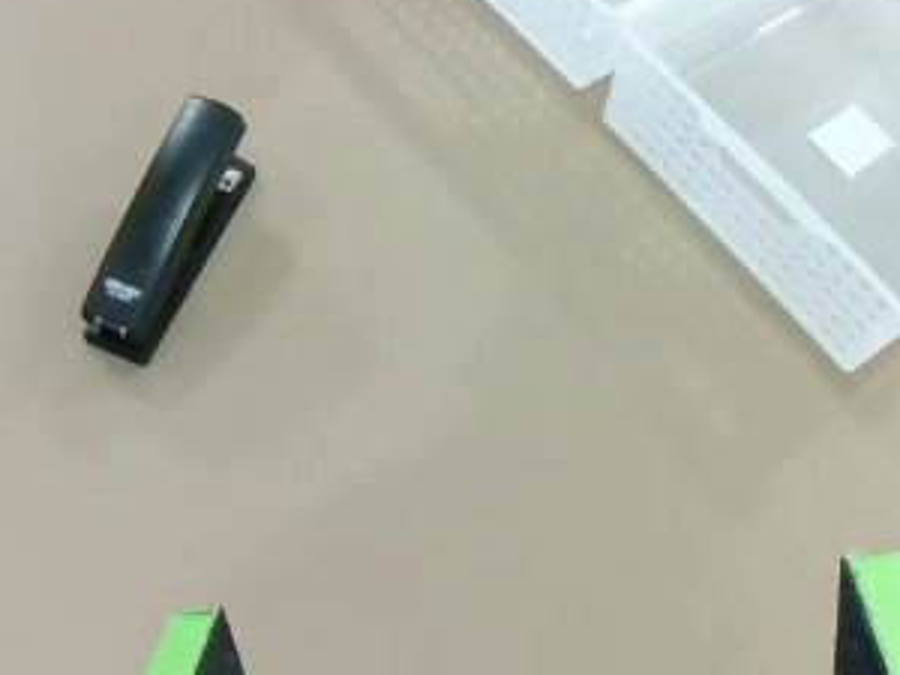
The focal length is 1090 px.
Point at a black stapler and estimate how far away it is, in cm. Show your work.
Position in the image: (193, 187)
Endpoints: (108, 348), (233, 113)
Apparent size = sqrt((233 - 108)**2 + (348 - 113)**2) = 266 px
Actual size ~ 11.9 cm
Distance = focal length * actual size / apparent size = 1090 * 11.9 / 266 = 48.8 cm
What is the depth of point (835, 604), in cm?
47.2
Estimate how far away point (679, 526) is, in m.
0.480
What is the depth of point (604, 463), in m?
0.491
